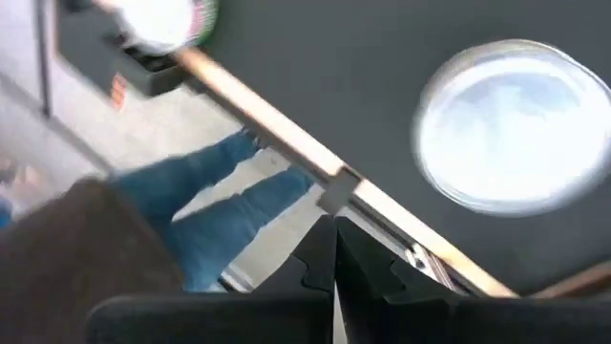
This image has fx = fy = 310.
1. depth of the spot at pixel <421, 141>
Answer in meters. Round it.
0.17
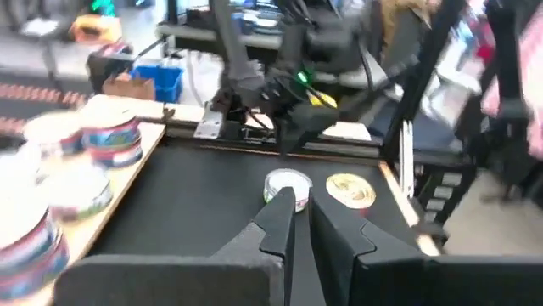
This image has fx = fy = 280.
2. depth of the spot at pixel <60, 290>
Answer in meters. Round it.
0.03
